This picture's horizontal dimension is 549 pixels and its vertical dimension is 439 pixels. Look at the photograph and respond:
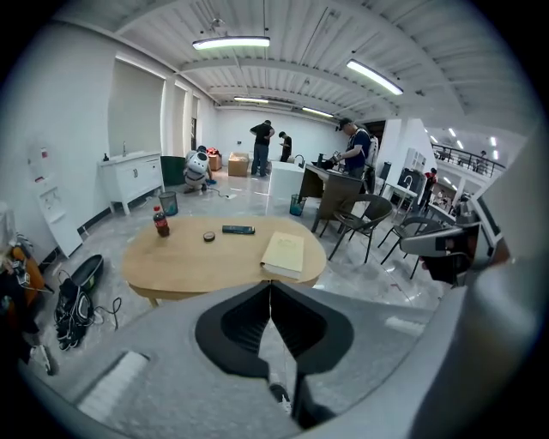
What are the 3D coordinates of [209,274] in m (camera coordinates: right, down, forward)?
(-0.227, 0.213, 0.434)

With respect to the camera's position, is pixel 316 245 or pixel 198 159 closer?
pixel 316 245

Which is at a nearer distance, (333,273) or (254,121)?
(333,273)

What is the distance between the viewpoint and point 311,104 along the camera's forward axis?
3.565 m

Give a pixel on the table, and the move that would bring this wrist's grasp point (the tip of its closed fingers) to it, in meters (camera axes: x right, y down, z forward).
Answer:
(196, 262), offset (-0.307, 0.130, 0.359)

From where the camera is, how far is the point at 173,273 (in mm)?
399

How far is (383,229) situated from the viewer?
1.932m

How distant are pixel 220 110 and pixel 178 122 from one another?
2.691 m

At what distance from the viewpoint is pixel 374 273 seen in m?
1.056

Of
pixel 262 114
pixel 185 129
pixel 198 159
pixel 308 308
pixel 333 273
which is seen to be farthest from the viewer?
pixel 262 114

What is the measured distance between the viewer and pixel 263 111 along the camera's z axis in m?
4.553

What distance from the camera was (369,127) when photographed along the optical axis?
3.711m

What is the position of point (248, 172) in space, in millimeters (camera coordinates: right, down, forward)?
(-770, -1548, 4288)

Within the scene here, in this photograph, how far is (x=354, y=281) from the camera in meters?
0.980

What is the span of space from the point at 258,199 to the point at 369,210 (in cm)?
174.3

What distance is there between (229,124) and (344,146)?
521.8cm

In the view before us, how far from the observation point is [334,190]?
1331 mm

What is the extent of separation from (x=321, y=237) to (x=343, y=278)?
595mm
